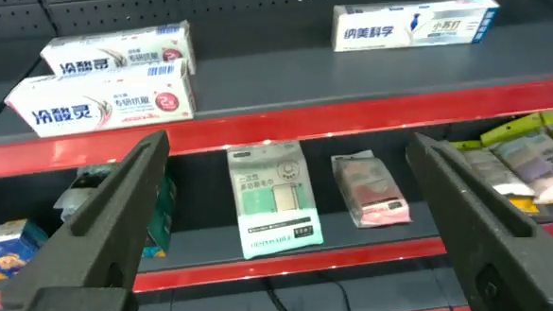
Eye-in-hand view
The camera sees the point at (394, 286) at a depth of 40.4 in.
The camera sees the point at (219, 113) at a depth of 14.9 in.
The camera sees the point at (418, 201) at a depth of 30.4 in.
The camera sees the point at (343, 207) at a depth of 30.1 in.
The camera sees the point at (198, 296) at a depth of 40.1 in.
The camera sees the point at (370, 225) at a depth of 28.1 in.
